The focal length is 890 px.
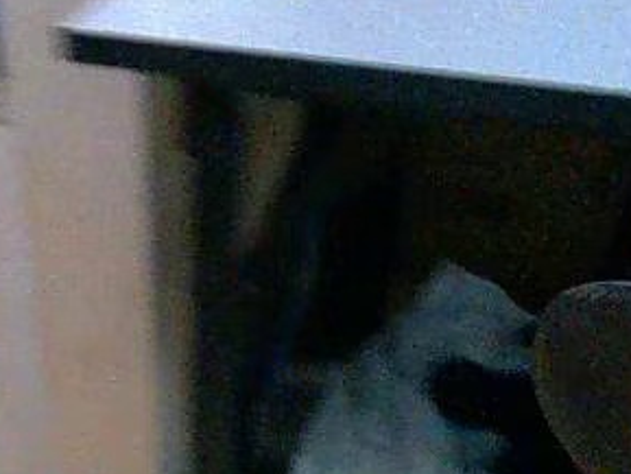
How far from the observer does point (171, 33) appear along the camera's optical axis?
346 millimetres

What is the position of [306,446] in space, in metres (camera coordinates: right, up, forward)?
(-0.009, -0.175, 0.733)

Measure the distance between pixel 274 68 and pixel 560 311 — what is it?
0.249 m

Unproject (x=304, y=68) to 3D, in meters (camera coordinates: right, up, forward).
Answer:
(-0.005, 0.064, 0.335)

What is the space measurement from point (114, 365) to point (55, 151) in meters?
0.174

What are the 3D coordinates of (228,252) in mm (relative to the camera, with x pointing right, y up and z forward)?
(-47, -8, 457)

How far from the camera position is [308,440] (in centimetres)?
73.8

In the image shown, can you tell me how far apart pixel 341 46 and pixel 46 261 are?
31.6 cm

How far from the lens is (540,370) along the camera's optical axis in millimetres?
109

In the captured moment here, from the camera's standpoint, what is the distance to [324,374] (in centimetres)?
81.7

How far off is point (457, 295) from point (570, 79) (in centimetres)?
59.0

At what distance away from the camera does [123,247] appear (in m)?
0.553

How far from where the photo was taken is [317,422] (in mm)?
753

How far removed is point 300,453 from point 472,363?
7.72 inches

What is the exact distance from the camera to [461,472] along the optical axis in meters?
0.731

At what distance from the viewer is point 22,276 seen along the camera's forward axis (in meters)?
0.602

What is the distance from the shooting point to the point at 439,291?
91.0 cm
